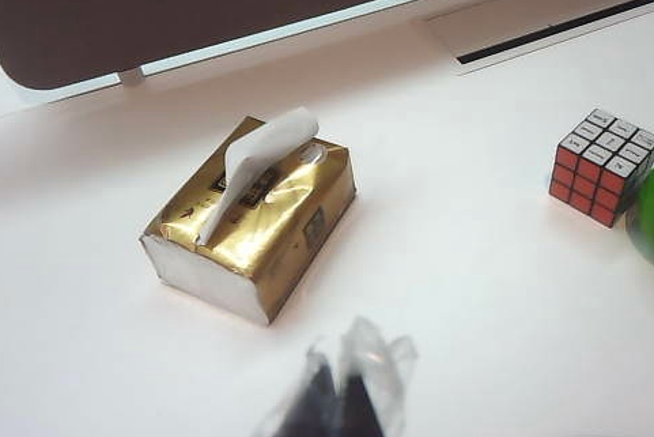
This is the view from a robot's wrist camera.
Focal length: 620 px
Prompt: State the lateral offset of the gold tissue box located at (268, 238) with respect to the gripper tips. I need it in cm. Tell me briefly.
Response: 8.1 centimetres left or so.

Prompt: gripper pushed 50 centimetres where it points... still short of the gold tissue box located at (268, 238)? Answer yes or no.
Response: no

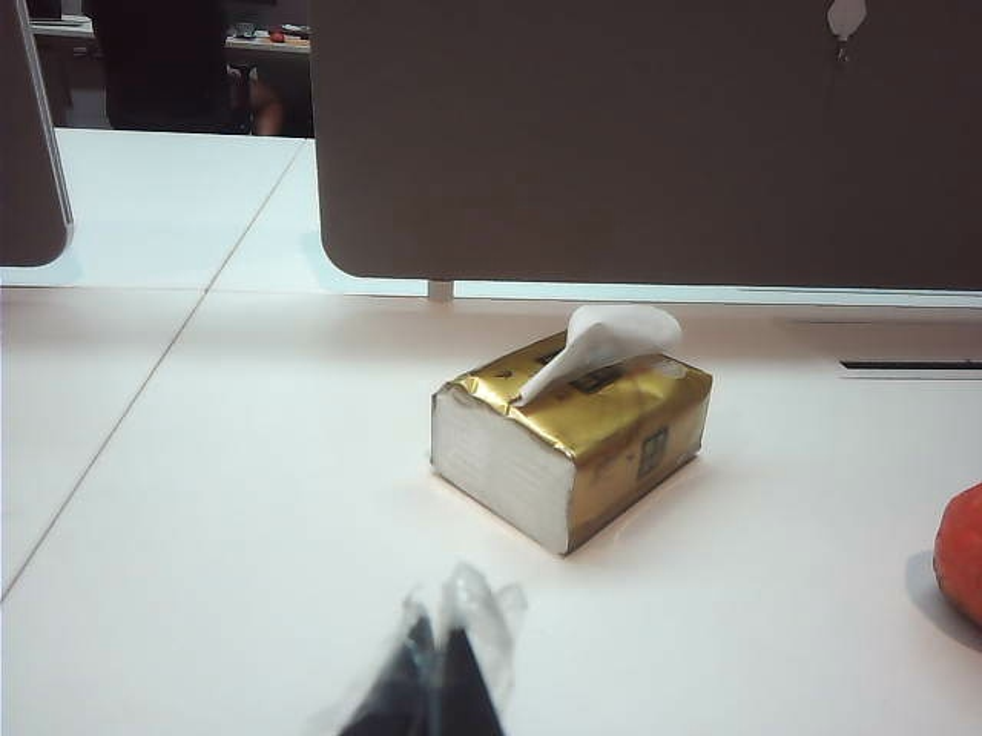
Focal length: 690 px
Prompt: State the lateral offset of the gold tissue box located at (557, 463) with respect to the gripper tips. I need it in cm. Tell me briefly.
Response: 3.3 centimetres right or so.

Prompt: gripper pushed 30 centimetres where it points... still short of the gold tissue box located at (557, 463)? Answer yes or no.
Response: no

